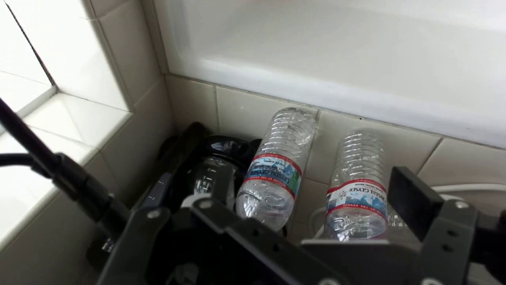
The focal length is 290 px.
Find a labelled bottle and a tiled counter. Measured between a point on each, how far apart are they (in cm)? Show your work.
Labelled bottle: pixel (272, 170), depth ≈ 32.1 cm
Tiled counter: pixel (245, 102), depth ≈ 42.3 cm
Offset across the image ≈ 9.5 cm
Depth offset = 42.3 − 32.1 = 10.2 cm
Distance = √(offset across the image² + depth offset²) = √(9.5² + 10.2²) = 13.9 cm
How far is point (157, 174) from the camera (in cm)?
40.1
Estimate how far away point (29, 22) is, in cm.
33.9
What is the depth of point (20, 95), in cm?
39.1
